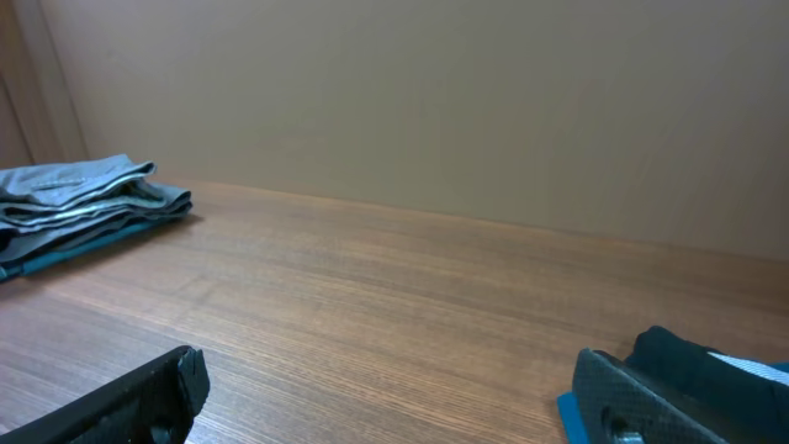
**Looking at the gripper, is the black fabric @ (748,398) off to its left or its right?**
right

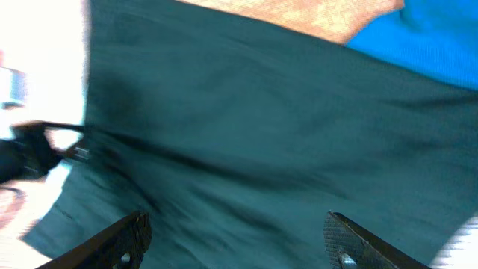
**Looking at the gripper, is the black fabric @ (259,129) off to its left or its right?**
right

